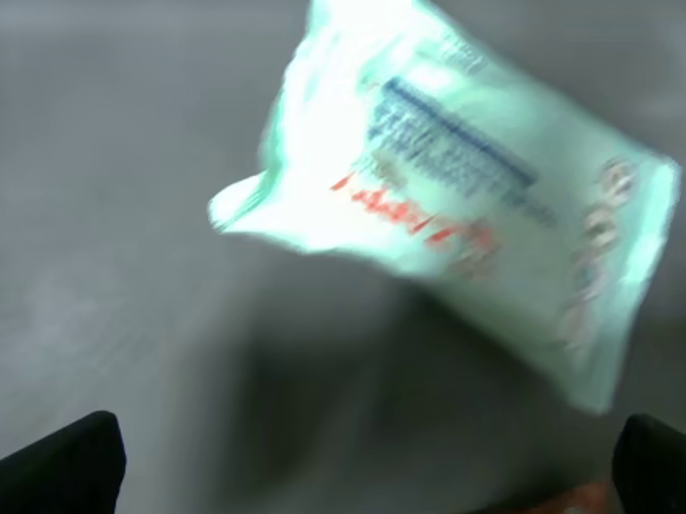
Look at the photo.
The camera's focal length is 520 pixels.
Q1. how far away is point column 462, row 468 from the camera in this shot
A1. about 157 millimetres

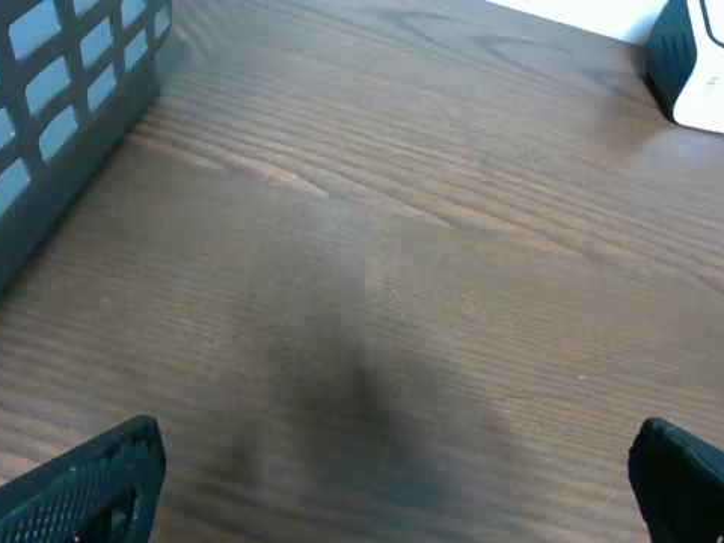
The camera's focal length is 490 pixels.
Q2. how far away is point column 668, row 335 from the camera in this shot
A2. about 264 millimetres

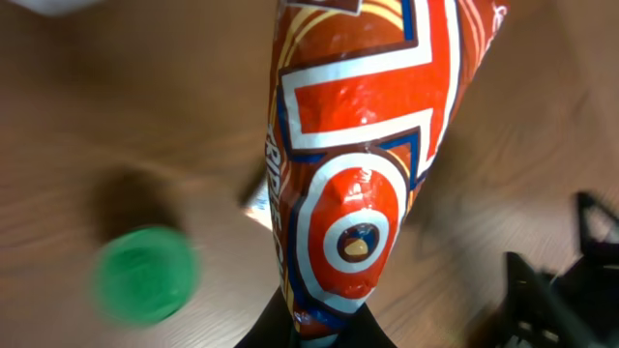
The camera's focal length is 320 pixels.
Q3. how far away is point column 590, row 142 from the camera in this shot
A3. about 642 millimetres

